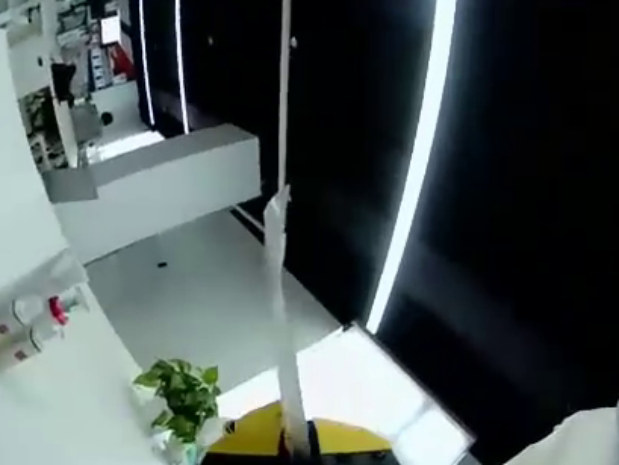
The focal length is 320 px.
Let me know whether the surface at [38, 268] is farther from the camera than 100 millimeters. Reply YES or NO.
YES
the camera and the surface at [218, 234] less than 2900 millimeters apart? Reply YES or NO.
NO
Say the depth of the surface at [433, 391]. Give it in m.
Roughly 2.559 meters.
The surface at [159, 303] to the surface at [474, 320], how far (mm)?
That's roughly 2960 millimeters.
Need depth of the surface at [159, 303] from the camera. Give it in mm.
About 3026 millimeters.
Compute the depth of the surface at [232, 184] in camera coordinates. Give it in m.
The depth is 3.279 meters.
